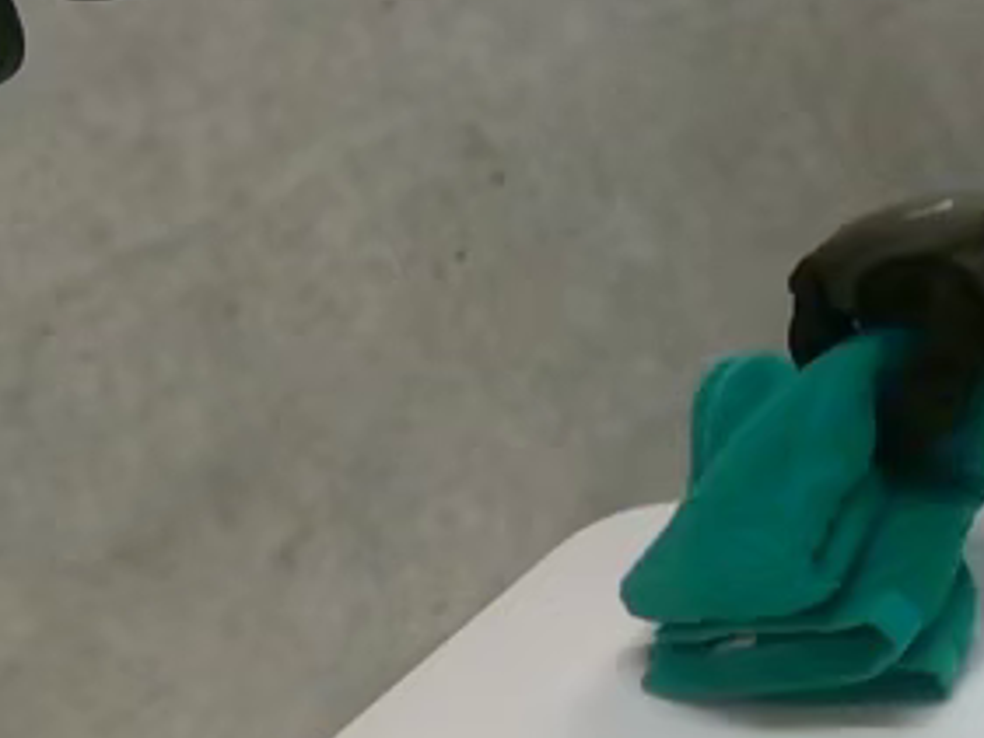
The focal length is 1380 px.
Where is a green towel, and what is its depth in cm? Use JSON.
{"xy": [803, 575], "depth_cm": 58.4}
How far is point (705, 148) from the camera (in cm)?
116.1
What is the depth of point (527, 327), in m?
0.98
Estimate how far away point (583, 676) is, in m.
0.72
